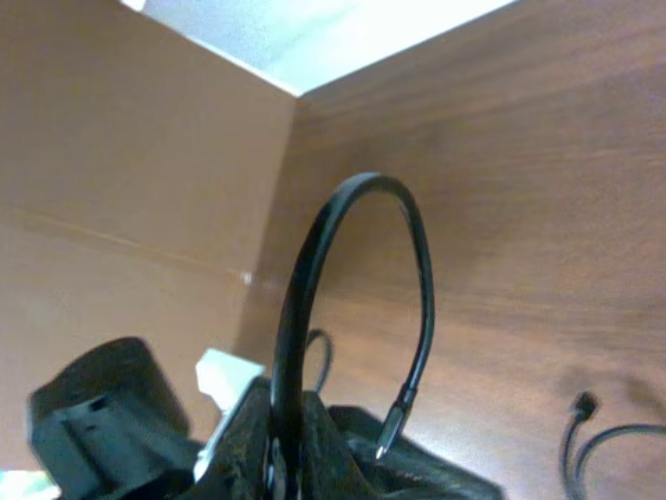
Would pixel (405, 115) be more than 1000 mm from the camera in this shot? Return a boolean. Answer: False
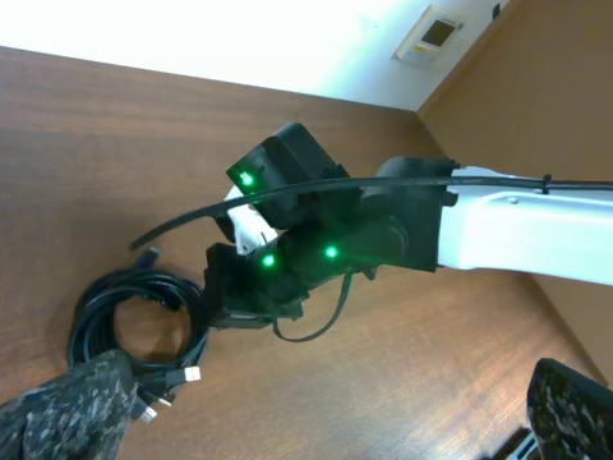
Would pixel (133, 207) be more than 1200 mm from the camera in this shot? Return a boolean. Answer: False
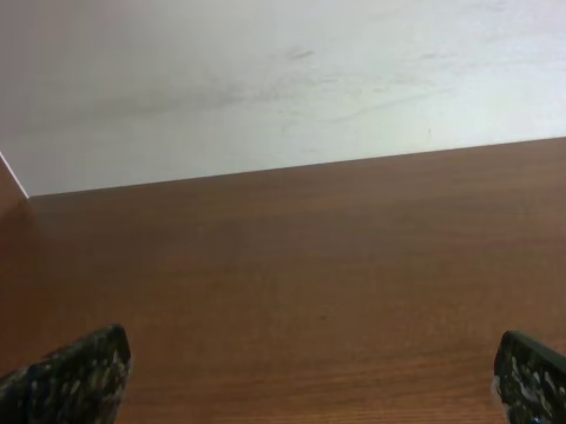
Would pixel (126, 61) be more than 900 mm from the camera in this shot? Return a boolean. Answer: False
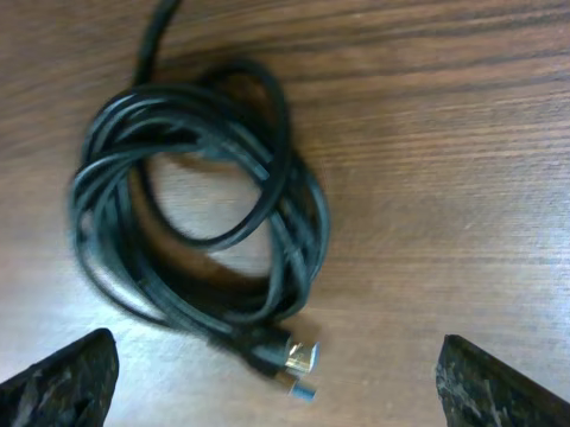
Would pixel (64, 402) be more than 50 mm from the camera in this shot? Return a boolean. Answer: True
